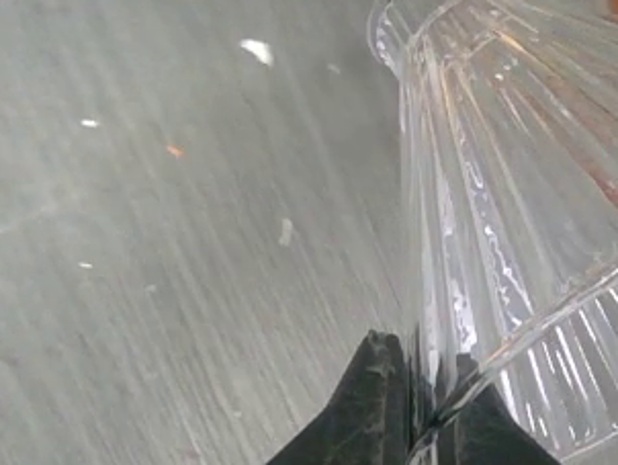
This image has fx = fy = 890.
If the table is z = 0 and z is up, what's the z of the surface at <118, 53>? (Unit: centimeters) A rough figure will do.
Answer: 0
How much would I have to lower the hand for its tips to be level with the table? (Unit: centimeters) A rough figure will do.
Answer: 19
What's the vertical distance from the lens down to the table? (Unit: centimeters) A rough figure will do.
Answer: 33
